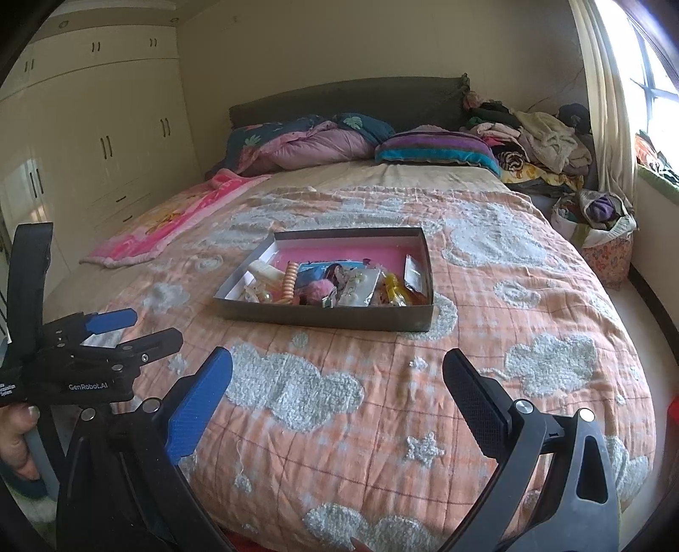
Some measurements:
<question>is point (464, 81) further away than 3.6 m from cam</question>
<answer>no</answer>
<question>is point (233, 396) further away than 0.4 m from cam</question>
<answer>no</answer>
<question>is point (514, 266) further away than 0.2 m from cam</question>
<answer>yes</answer>
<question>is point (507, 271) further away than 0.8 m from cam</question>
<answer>no</answer>
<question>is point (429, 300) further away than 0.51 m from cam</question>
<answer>no</answer>
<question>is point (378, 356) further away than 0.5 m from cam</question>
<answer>no</answer>
